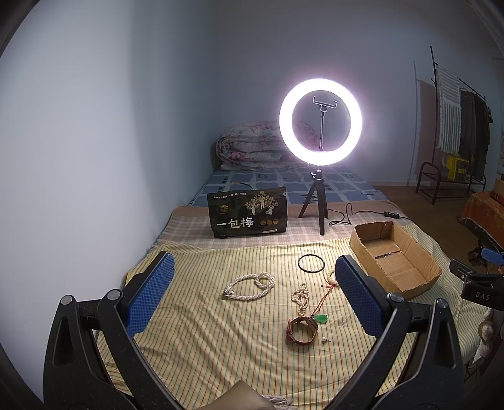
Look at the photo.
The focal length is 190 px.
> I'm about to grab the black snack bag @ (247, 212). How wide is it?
My estimate is 14.6 cm.
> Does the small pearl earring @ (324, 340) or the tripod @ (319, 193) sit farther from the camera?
The tripod is further.
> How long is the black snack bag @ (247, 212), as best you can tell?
It measures roughly 23.9 cm.
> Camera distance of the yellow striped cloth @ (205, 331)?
It's 29.9 cm away.
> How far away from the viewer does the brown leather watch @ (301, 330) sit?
30.0 cm from the camera.
